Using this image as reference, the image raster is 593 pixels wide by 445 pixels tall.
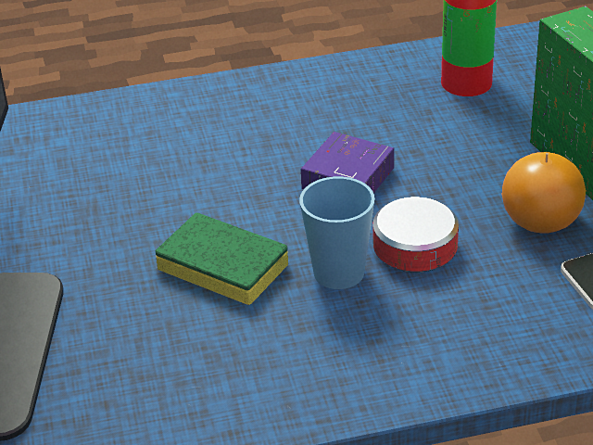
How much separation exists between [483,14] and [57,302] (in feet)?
1.890

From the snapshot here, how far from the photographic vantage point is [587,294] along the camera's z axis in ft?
4.332

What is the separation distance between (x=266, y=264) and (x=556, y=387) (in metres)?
0.304

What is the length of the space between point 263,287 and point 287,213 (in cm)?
12.6

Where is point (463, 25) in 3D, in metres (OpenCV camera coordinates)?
(0.188, -0.221, 1.553)

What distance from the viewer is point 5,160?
5.073ft

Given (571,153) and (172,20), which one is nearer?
(571,153)

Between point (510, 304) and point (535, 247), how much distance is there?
0.092m

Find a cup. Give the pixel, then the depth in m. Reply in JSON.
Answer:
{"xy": [341, 237], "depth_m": 1.302}

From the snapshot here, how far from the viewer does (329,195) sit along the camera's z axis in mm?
1350

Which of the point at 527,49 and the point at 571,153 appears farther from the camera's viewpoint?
the point at 527,49

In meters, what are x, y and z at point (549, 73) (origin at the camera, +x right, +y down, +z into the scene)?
(0.266, -0.156, 1.449)

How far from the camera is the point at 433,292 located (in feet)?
4.409

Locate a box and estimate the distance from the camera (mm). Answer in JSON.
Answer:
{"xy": [349, 161], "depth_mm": 1471}

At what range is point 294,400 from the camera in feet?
4.058

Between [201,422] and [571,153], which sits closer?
[201,422]

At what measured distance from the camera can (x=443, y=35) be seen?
1.588 meters

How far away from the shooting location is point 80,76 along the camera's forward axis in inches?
131.31

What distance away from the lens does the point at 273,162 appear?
152.3 centimetres
